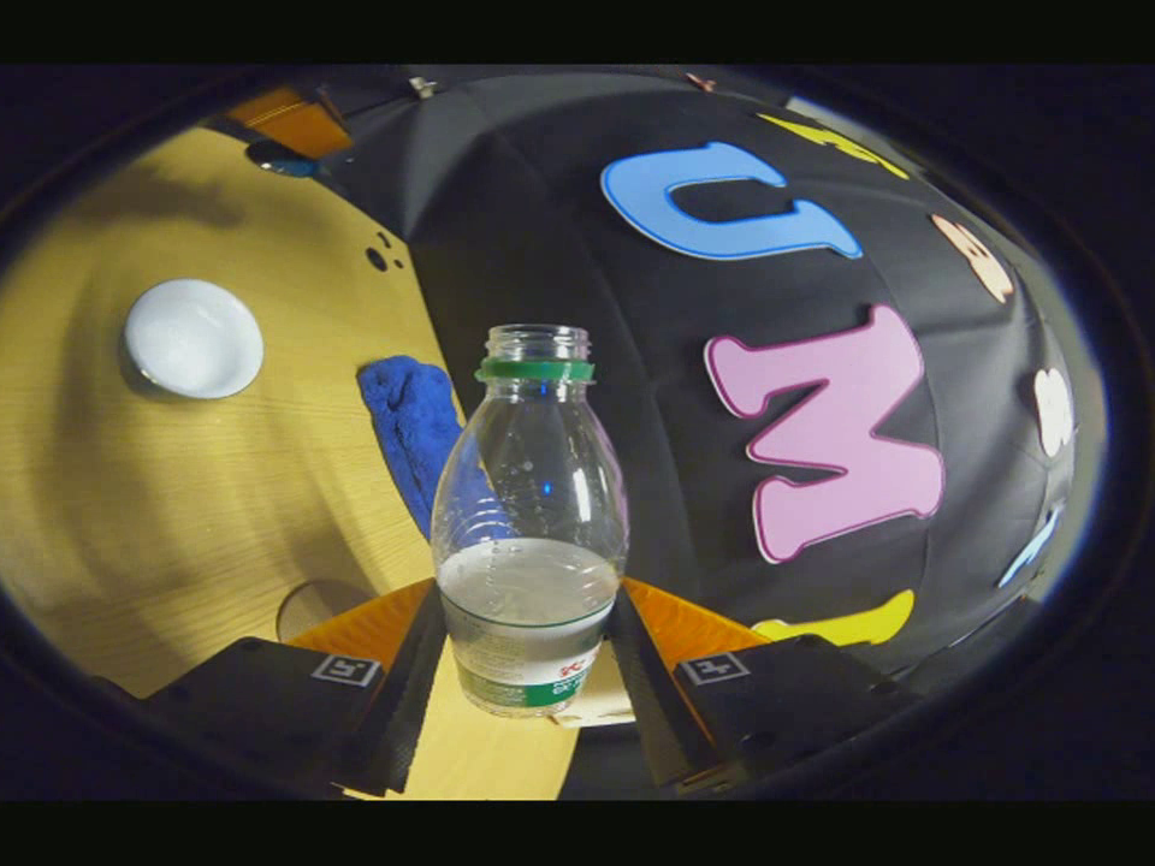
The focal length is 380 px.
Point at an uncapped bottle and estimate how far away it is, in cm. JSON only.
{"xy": [531, 529], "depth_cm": 9.9}
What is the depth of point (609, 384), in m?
0.46
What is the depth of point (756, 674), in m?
0.06
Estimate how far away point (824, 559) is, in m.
0.43
